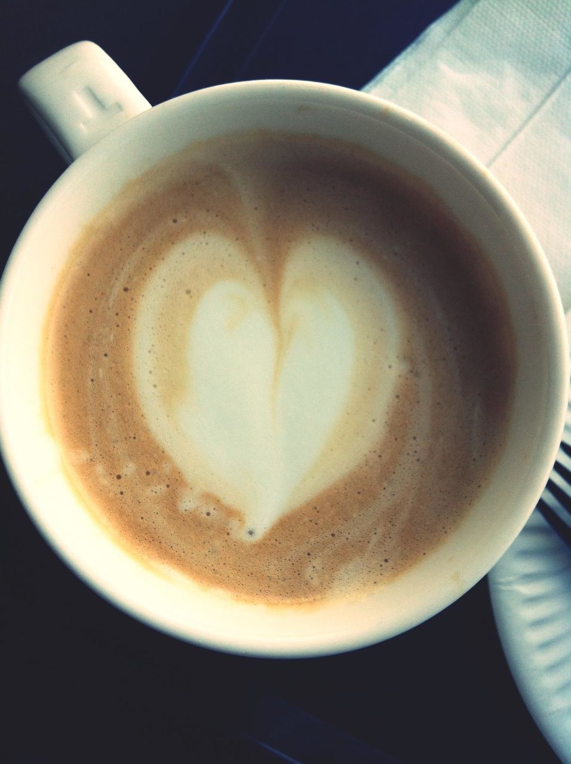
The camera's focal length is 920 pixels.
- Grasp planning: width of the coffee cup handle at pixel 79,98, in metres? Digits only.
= 0.020
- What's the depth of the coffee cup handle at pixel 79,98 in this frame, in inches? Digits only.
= 6.3
